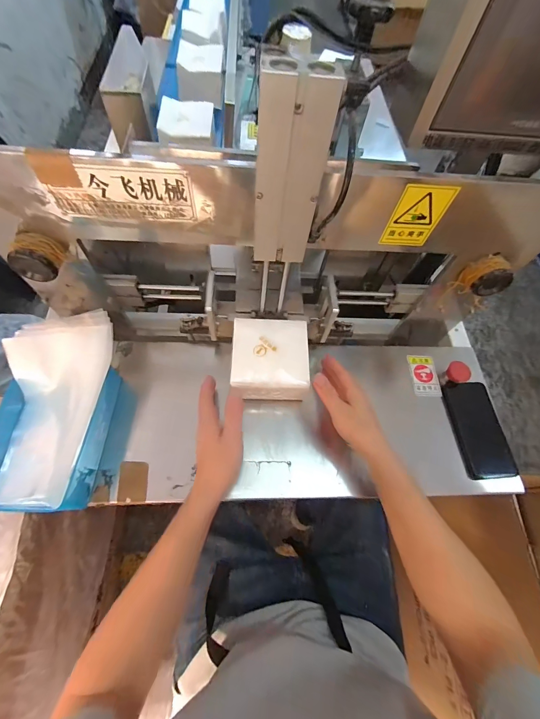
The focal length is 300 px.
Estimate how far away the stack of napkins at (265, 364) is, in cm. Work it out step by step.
Opposite edges: (269, 319), (269, 400)
Real size ≈ 12.8 cm
Apparent size = 400 - 319 = 81 px
Depth = focal length × real size / apparent size = 300 × 12.8 / 81 = 47.4 cm
